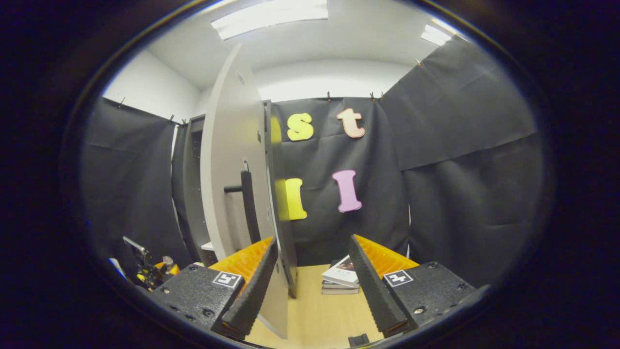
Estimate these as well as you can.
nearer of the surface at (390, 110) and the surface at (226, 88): the surface at (226, 88)
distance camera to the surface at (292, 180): 85.1 centimetres
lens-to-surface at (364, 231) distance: 81.0 centimetres
